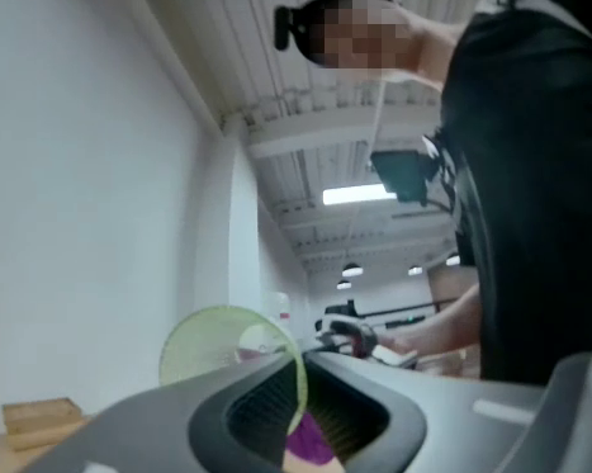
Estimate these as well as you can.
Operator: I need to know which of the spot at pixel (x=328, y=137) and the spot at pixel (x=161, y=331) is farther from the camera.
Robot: the spot at pixel (x=328, y=137)
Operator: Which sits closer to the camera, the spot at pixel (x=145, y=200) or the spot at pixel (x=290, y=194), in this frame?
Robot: the spot at pixel (x=145, y=200)
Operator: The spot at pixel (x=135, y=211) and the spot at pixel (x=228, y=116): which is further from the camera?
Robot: the spot at pixel (x=228, y=116)
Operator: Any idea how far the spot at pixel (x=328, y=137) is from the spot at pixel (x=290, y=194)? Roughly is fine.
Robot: approx. 1.4 metres
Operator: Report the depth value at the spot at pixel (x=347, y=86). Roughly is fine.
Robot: approx. 1.5 metres
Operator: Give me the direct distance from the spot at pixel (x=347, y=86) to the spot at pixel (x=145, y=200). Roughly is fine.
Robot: approx. 1.9 metres
